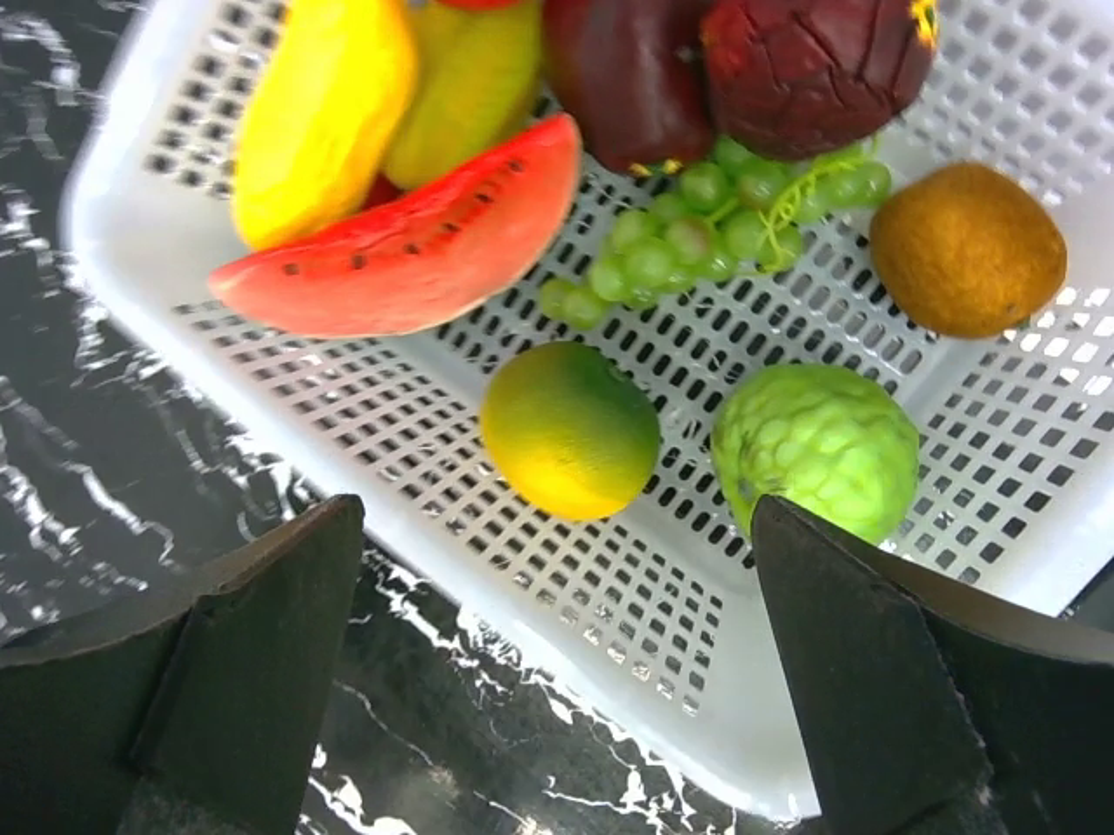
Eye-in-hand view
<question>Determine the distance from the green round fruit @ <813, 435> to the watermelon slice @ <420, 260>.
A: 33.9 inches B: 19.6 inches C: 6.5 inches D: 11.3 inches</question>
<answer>C: 6.5 inches</answer>
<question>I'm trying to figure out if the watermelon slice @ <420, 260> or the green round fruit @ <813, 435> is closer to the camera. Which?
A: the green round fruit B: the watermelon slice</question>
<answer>A: the green round fruit</answer>
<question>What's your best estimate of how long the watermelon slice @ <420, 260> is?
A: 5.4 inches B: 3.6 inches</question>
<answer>A: 5.4 inches</answer>
